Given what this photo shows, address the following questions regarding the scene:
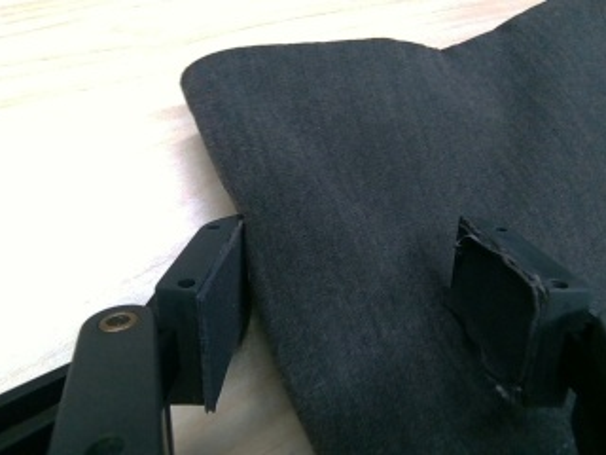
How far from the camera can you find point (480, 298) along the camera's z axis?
85 mm

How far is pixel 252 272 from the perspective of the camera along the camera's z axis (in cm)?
9.1

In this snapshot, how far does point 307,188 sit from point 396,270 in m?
0.029

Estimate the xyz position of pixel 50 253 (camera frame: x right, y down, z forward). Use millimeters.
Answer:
(-63, 6, 105)

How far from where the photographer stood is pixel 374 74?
13.3 cm

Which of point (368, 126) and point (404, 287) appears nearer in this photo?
point (404, 287)

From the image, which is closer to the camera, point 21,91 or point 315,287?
point 315,287

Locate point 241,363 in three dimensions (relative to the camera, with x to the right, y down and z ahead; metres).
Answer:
(-0.013, 0.029, 0.090)

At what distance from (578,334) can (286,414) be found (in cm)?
5.8

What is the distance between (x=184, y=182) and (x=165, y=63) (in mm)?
48

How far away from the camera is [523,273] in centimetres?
7.2

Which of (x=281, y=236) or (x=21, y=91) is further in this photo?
(x=21, y=91)

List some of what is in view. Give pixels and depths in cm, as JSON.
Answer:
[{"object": "bare table", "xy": [38, 122], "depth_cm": 12.1}, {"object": "cloth", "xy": [409, 162], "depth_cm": 12.0}]

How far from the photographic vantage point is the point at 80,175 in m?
0.116

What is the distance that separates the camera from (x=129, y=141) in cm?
12.4

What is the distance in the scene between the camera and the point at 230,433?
94mm

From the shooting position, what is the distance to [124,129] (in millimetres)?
126

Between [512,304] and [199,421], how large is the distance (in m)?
0.072
